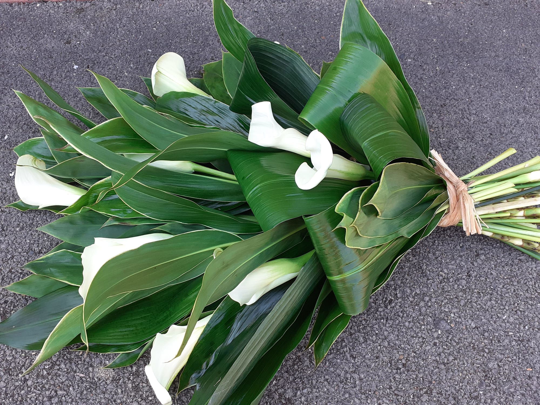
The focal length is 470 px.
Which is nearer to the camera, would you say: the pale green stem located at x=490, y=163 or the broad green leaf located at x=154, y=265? The broad green leaf
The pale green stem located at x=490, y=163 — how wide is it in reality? 0.7 cm
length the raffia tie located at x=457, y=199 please 11.7 cm
